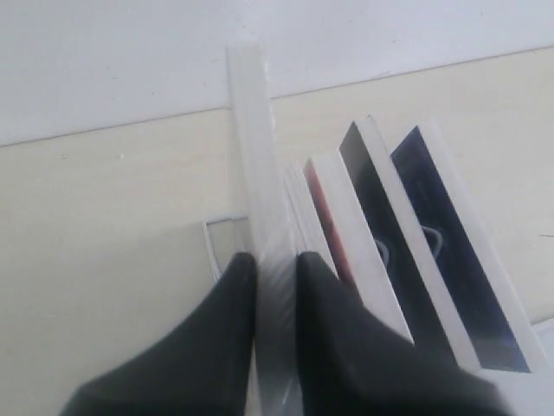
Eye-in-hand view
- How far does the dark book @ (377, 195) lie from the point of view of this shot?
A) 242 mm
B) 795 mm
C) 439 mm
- A
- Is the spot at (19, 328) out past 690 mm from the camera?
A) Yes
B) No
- B
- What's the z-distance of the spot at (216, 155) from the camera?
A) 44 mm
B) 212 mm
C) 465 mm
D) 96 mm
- C
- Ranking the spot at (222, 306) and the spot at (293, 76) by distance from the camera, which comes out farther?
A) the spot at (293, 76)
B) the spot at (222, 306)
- A
